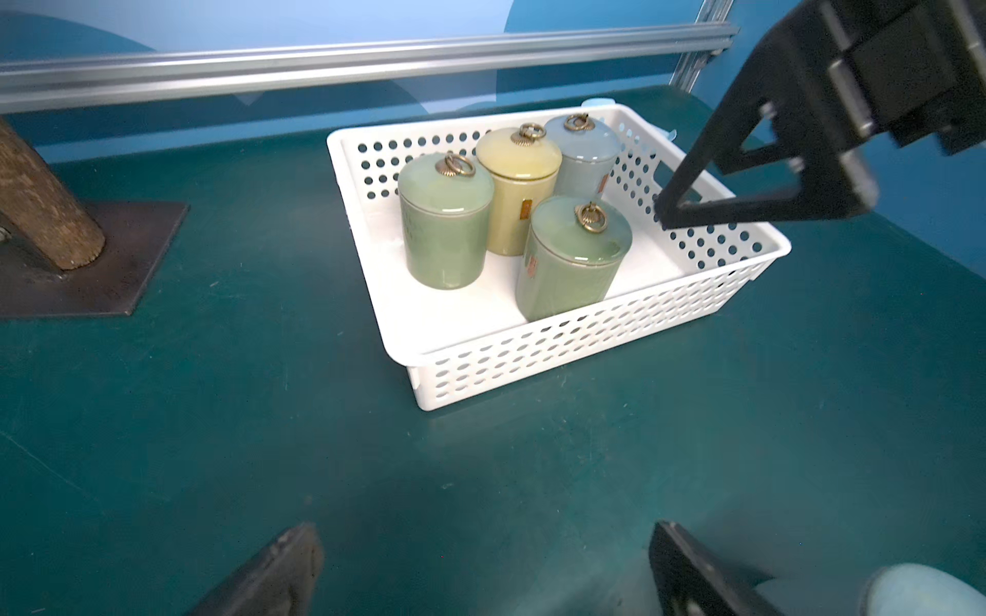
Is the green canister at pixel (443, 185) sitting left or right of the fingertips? left
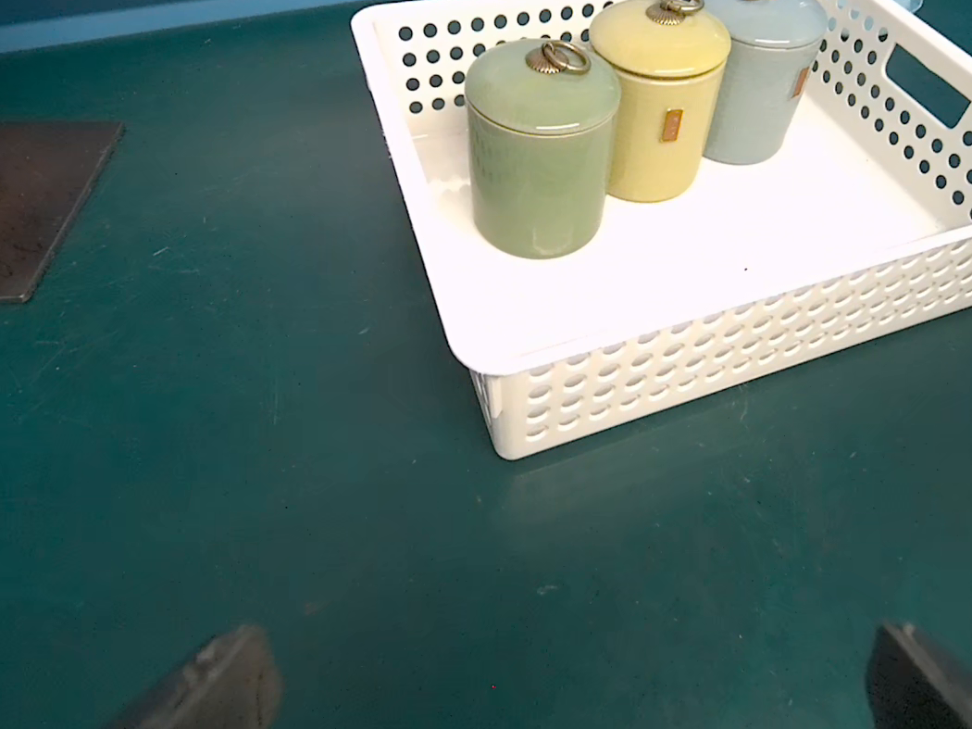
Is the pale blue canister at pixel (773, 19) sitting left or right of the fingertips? right
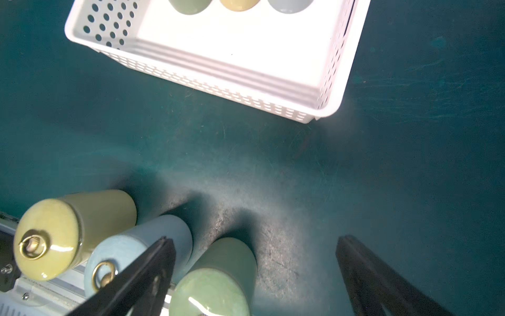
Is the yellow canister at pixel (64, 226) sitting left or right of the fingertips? left
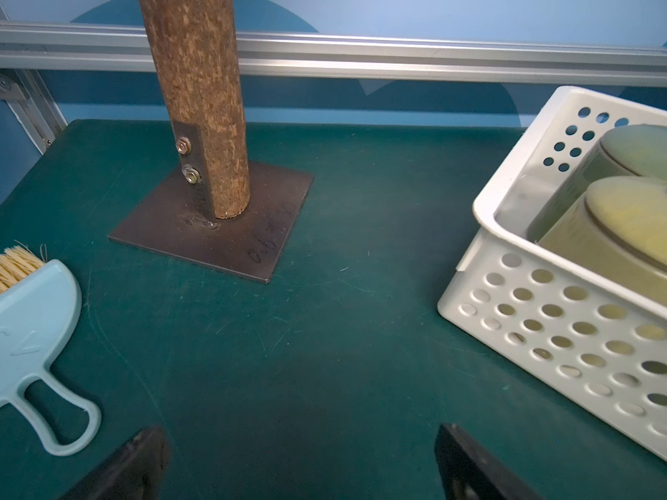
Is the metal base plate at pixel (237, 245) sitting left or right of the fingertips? left
